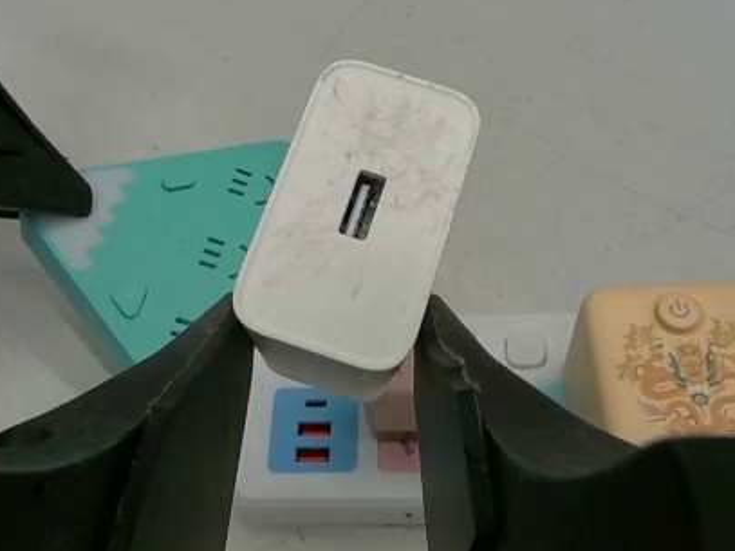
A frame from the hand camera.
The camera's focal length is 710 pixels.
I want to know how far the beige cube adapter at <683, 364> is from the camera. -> Maybe 0.212 m.
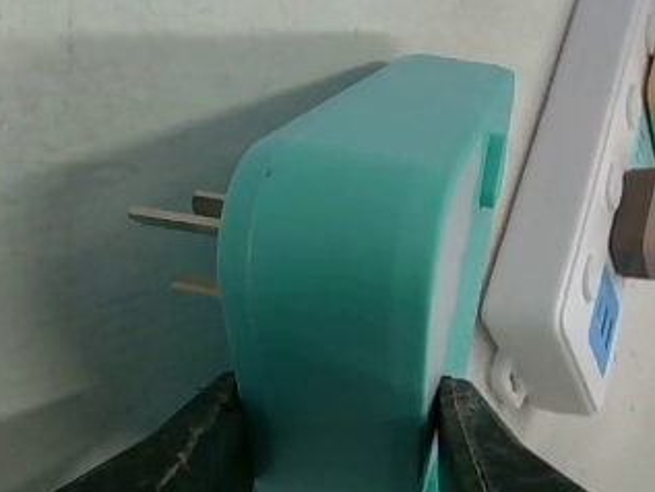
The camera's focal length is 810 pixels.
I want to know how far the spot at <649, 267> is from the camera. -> Maybe 0.312 m.
